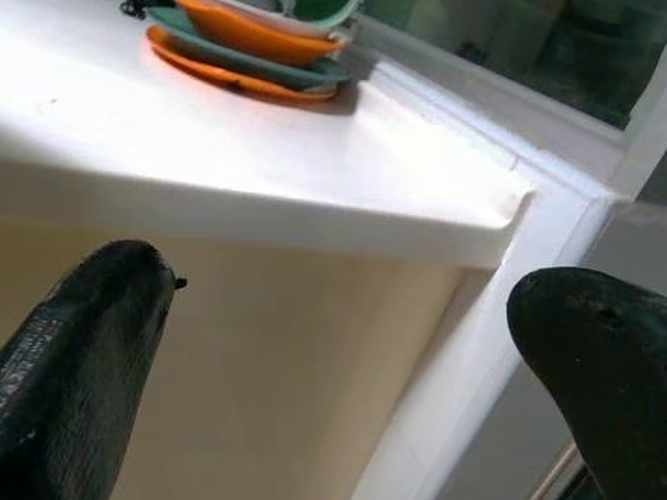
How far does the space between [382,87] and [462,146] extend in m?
0.159

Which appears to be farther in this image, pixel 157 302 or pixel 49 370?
pixel 157 302

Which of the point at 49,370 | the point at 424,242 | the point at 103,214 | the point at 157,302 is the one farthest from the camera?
the point at 424,242

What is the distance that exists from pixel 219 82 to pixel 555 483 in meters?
0.488

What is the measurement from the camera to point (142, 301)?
87 mm

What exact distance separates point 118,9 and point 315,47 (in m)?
0.363

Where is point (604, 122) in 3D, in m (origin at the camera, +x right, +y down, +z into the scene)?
(0.190, -0.090, 0.406)

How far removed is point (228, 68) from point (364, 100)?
0.514 ft

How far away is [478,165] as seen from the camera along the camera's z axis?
45.7 cm

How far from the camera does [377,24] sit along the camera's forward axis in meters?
0.655

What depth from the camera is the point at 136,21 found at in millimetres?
704

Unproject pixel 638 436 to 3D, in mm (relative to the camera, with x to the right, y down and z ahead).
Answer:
(38, 23, 74)

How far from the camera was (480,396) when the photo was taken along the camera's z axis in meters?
0.442

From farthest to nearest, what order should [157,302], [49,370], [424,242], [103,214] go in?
[424,242] → [103,214] → [157,302] → [49,370]

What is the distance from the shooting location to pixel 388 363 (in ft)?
1.653

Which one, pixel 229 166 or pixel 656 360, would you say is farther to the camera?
pixel 229 166

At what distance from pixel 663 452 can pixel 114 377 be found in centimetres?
6.8

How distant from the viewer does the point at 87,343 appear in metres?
0.066

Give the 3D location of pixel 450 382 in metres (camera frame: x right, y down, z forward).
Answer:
(0.092, 0.105, 0.459)

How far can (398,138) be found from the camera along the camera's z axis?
1.755 ft

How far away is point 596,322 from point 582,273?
0.038 ft

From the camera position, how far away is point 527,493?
1.809 ft
